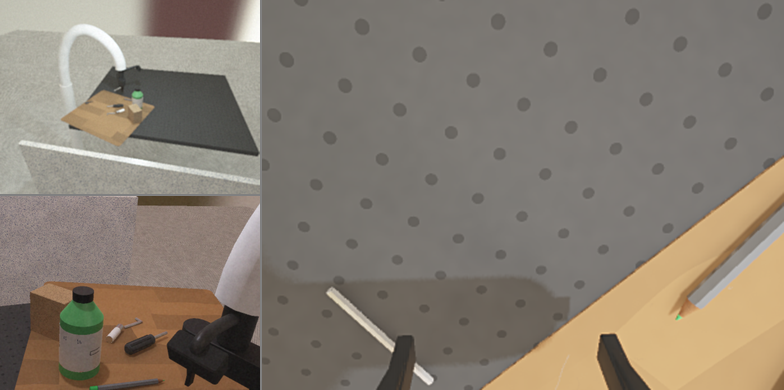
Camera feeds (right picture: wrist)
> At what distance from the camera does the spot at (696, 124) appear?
164 millimetres
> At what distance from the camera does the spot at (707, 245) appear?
185 millimetres
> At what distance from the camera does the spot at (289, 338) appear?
175 millimetres
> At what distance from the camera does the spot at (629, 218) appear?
176 millimetres
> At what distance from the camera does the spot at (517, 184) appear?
163 millimetres
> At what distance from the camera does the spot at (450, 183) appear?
158 millimetres
